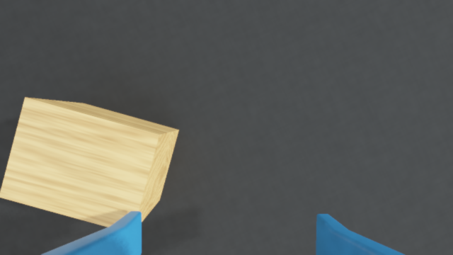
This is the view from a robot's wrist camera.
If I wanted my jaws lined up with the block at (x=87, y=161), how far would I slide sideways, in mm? 70 millimeters to the left
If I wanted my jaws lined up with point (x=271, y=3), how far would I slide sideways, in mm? 29 millimeters to the right
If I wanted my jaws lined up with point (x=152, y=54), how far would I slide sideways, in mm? 53 millimeters to the left
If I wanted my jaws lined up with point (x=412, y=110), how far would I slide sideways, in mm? 128 millimeters to the right
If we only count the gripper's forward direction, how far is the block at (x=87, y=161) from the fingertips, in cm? 1.0 centimeters
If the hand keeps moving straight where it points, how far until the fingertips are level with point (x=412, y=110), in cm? 7.8 centimeters
